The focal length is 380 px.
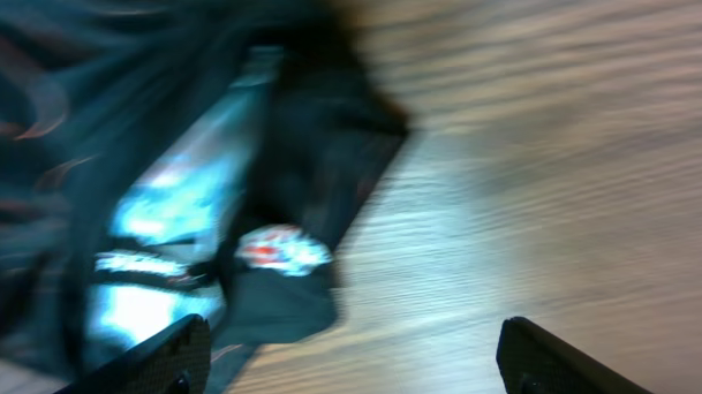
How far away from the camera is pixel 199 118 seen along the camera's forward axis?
0.157 metres

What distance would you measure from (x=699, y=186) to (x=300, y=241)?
18.1cm

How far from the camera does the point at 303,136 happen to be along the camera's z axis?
0.157 m

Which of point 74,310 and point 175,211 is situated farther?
point 74,310

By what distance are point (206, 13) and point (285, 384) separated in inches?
9.34

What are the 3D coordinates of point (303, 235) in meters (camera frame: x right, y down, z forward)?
(-0.022, 0.018, 0.174)

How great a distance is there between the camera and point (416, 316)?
21.8cm

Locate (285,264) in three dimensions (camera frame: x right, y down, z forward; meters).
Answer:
(-0.031, 0.032, 0.177)

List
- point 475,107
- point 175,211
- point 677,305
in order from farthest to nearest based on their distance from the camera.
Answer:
point 677,305
point 175,211
point 475,107

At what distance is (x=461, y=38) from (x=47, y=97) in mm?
171

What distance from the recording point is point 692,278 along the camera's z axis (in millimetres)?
190

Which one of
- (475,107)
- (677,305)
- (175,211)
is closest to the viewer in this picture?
(475,107)

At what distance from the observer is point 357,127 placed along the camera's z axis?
15.6 centimetres

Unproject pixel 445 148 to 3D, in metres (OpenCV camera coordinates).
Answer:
(0.041, -0.021, 0.163)

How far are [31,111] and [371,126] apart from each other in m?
0.146

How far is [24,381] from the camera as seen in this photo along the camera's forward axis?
283mm

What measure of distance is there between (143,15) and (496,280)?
203 millimetres

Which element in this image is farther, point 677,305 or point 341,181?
point 677,305

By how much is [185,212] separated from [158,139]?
34mm

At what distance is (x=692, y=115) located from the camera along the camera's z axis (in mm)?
148

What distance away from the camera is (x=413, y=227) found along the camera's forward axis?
7.32 inches

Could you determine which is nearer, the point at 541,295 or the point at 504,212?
the point at 504,212

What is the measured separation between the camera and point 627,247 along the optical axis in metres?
0.183
